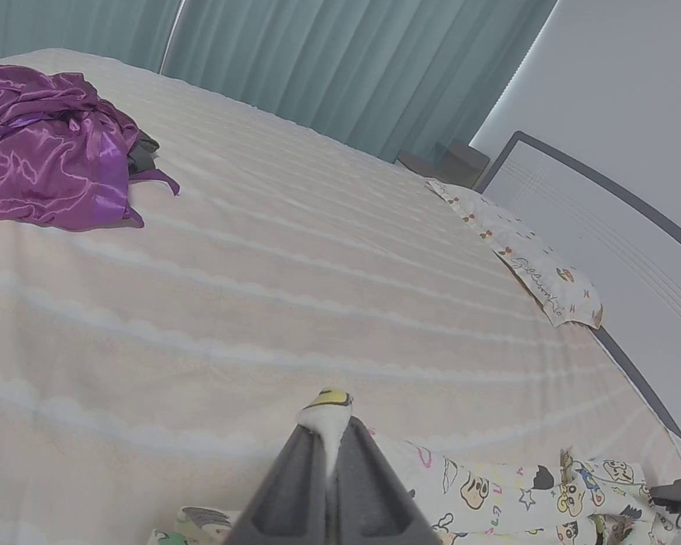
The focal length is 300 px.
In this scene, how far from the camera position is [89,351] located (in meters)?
0.164

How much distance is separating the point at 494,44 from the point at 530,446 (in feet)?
5.909

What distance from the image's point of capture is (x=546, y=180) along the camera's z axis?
113.1 cm

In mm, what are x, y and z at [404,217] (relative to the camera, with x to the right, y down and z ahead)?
(156, -133, 724)

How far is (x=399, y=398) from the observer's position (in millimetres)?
270

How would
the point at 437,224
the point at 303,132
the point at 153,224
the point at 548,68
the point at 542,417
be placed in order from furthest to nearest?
the point at 548,68 → the point at 303,132 → the point at 437,224 → the point at 542,417 → the point at 153,224

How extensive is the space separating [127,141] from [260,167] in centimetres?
27.5

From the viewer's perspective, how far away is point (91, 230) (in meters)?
0.237

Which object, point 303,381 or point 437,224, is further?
point 437,224

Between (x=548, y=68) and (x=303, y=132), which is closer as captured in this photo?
(x=303, y=132)

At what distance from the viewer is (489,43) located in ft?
4.105

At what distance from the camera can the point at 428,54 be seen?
1.248 meters

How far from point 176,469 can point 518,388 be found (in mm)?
416

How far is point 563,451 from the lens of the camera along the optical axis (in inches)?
12.23

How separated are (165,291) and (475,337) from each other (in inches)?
15.96

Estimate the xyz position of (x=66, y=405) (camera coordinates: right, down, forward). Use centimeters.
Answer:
(-16.2, 8.1, 13.2)

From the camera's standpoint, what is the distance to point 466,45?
4.128 feet

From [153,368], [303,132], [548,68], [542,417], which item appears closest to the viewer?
[153,368]

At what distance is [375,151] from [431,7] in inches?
30.76

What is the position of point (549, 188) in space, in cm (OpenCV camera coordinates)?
(89.4, -35.1, 111.4)

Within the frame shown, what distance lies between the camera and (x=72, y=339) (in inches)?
6.36

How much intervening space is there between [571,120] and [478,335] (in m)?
1.288

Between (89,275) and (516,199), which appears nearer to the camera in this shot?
(89,275)
